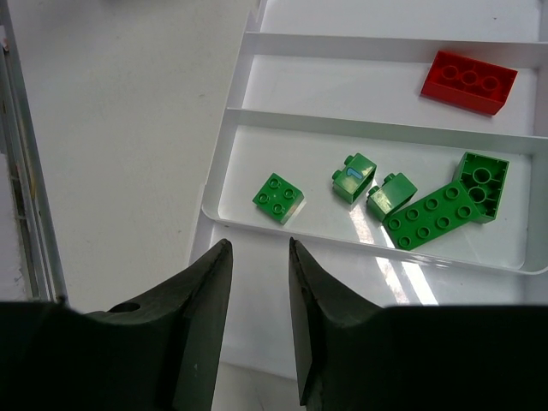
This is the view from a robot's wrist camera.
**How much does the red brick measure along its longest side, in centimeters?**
6.4

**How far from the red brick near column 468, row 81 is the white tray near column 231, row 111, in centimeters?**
20.8

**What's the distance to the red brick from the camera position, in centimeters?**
28.2

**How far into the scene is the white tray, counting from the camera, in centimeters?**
31.1

